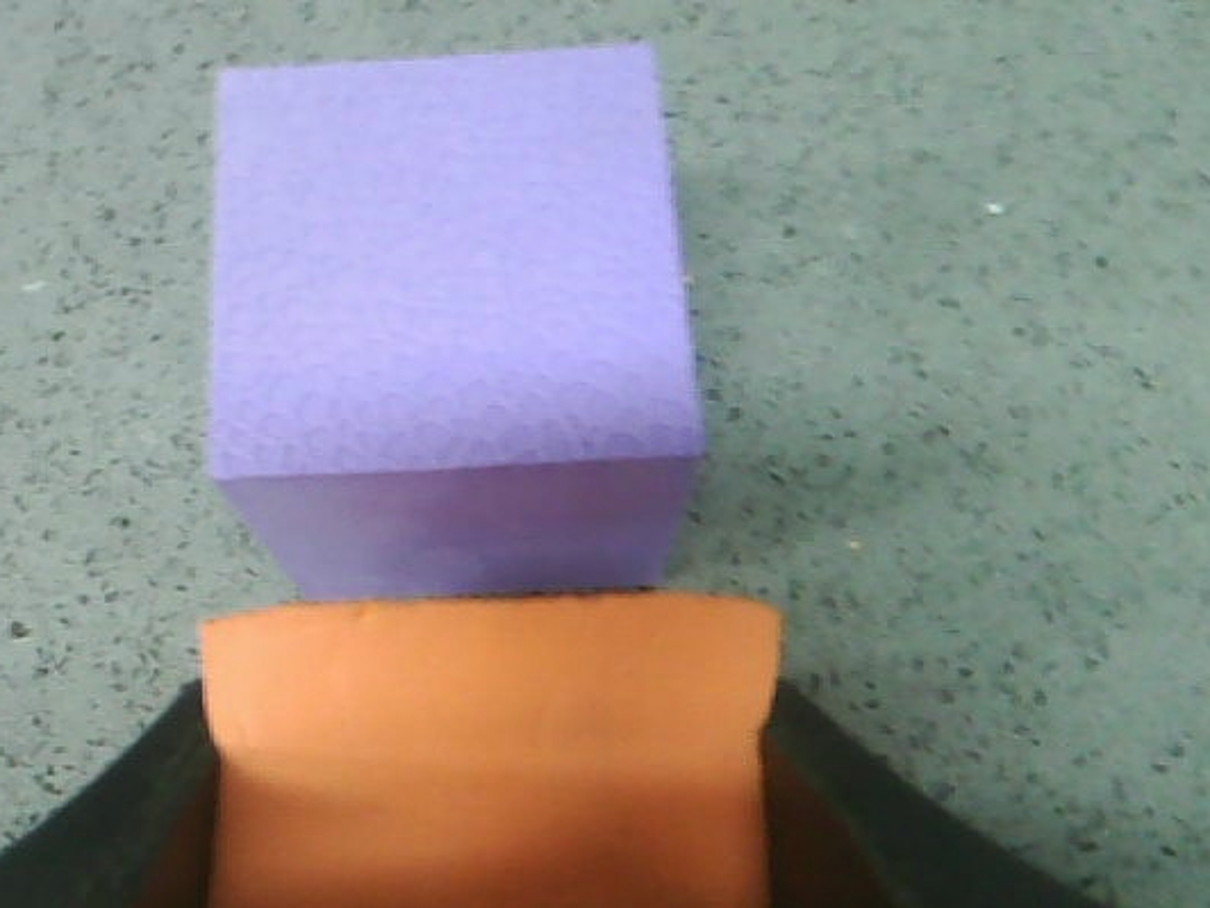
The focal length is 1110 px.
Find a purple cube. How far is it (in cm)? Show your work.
Position in the image: (453, 399)
Opposite edges: (212, 338), (684, 312)
Size in pixels = √((684 − 212)² + (338 − 312)²) = 473 px
Actual size ≈ 5.9 cm
Depth = focal length × actual size ÷ size in pixels = 1110 × 5.9 ÷ 473 = 13.8 cm
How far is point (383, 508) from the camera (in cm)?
14.6
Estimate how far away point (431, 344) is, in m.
0.139
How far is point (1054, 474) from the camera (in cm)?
19.1
